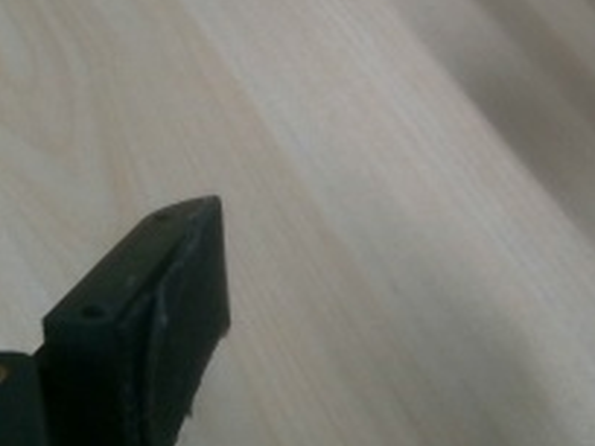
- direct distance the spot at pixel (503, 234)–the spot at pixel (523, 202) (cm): 1.0
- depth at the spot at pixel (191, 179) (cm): 16.2
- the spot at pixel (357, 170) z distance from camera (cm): 15.7
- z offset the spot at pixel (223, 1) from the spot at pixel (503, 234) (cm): 3.1
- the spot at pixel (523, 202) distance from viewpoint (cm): 15.0
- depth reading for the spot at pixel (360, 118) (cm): 16.2
